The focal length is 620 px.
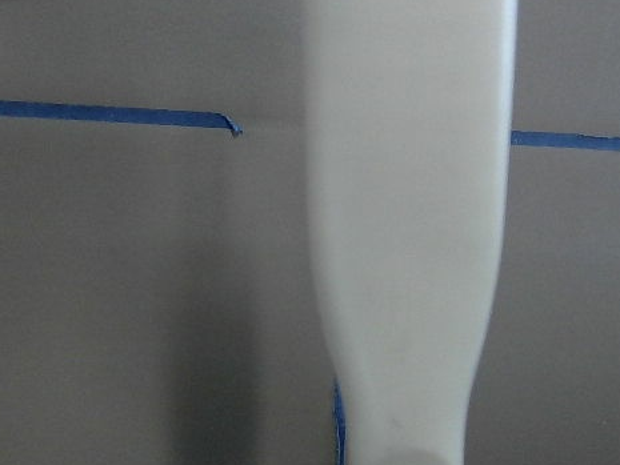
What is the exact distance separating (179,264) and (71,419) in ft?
0.402

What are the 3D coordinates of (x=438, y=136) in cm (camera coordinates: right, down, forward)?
(2.6, -1.9, 12.2)

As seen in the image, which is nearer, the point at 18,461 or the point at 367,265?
the point at 367,265

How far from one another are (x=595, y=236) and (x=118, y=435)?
0.353 metres

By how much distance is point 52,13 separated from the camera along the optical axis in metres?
0.397

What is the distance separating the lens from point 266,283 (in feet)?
1.369

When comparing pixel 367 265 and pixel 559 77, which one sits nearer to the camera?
pixel 367 265

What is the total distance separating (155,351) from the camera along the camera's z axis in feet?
1.364

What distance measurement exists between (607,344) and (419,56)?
0.383 m

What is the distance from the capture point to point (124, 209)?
40.9 centimetres

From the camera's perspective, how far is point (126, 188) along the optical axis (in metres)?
0.408

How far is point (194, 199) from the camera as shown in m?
0.411

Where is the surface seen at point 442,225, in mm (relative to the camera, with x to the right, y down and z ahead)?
(27, -1, 124)

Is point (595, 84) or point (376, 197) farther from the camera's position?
point (595, 84)

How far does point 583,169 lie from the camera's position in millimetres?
423

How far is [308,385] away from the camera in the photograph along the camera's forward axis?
42.3 cm

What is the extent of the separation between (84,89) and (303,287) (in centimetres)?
19.1

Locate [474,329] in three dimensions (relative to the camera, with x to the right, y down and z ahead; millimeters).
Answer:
(34, 20, 129)

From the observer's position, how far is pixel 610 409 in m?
0.435

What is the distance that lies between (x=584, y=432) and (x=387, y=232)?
387 millimetres

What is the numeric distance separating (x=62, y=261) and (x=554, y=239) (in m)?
0.332
